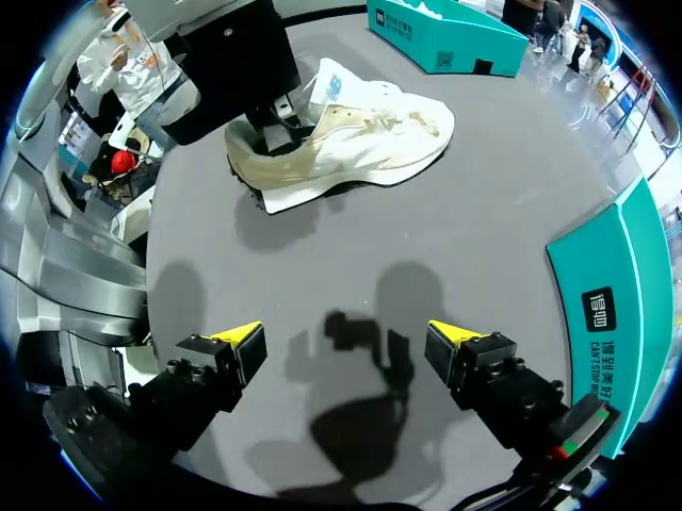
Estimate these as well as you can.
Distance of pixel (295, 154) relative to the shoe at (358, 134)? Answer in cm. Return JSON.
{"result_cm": 6.7}
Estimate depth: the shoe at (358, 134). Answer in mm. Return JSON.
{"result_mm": 211}
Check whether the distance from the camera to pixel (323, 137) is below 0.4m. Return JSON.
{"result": true}
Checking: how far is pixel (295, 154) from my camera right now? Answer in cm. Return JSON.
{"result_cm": 20.4}
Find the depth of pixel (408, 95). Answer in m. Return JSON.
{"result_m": 0.223}
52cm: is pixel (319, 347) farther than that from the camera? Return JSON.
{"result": false}
